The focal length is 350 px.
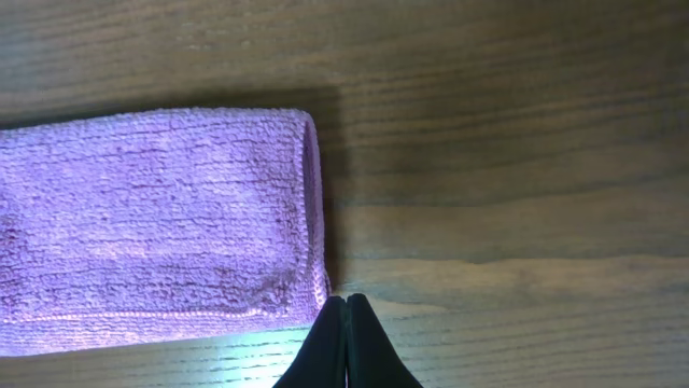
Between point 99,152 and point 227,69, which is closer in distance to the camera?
point 99,152

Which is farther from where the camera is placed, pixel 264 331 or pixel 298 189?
pixel 264 331

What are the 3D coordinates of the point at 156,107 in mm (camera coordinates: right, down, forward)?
(-94, -43, 177)

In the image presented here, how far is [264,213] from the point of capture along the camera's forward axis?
0.467 feet

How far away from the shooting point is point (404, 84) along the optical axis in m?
0.163

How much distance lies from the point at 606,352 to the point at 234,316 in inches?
6.31

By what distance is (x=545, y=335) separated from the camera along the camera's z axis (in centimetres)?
15.3

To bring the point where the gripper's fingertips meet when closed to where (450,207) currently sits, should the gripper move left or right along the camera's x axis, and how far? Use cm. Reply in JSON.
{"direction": "right", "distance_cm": 5.0}

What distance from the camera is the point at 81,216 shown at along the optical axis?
0.155 m

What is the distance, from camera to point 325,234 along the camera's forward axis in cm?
16.5

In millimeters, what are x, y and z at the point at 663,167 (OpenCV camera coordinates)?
(139, -11, 149)

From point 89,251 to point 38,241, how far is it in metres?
0.028

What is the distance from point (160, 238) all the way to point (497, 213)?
149 millimetres

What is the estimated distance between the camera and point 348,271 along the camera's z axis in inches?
6.45

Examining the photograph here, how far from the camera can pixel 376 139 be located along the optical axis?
16.4 cm

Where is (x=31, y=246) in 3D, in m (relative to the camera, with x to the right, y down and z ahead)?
(-0.143, 0.025, 0.160)

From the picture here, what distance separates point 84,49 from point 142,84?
40 millimetres

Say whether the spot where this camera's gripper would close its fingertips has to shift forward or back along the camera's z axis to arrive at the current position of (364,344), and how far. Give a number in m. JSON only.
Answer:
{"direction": "back", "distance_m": 0.028}

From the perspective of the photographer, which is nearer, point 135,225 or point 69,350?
point 135,225

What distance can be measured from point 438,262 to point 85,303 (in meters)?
0.158

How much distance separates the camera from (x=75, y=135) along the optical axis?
155 mm

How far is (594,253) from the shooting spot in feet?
0.497

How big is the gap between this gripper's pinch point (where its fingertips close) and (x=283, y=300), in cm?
5.3

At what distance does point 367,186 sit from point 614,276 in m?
0.114

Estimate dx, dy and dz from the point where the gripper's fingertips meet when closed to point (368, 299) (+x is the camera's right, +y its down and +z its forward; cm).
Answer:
(1.3, 1.5, 6.8)
